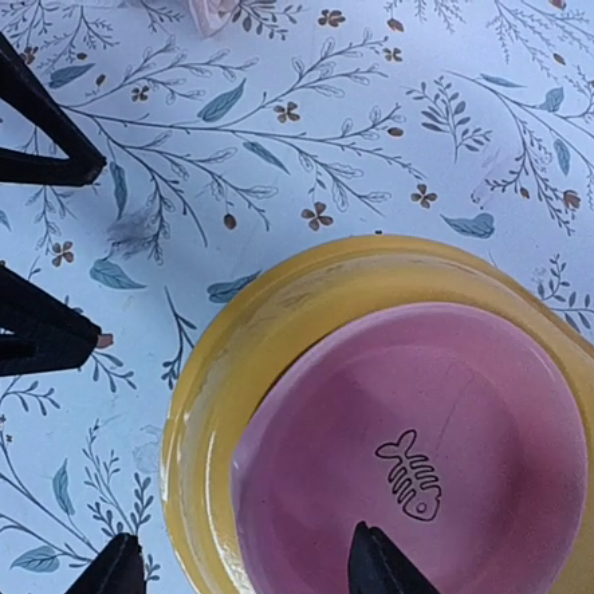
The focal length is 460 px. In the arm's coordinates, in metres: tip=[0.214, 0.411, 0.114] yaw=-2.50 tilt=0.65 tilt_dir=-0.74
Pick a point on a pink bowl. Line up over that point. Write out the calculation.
Pink bowl: at (428, 423)
Spot straight below the gripper: (269, 503)
Offset right in the image: about 0.061 m
Offset up in the image: about 0.025 m
Image right, in the arm's axes = (cos(yaw), sin(yaw)) = (cos(-2.50), sin(-2.50)) = (-0.801, -0.598)
Image up, in the arm's axes = (-sin(yaw), cos(yaw)) = (0.598, -0.801)
Move = offset right * image right + offset up * image up = 0.061 * (-0.801, -0.598) + 0.025 * (0.598, -0.801) = (-0.034, -0.057) m
New position = tip + move = (0.214, 0.411) + (-0.034, -0.057) = (0.180, 0.354) m
Length of the move = sqrt((-0.034)^2 + (-0.057)^2) = 0.066 m
Already lined up (within 0.02 m)? 0.066 >= 0.02, so no
